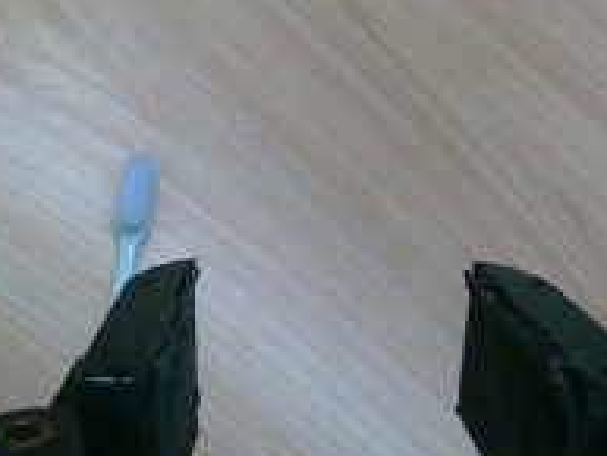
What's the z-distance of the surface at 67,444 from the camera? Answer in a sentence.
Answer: The distance between the camera and the surface at 67,444 comes out to 6.4 cm.
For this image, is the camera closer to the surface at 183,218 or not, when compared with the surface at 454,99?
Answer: Yes
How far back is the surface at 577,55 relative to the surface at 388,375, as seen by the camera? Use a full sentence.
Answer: The depth of the surface at 577,55 exceeds that of the surface at 388,375 by 5.7 cm.
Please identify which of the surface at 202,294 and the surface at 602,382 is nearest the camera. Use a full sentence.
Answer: In the comparison between the surface at 202,294 and the surface at 602,382, the closer to the camera is the surface at 602,382.
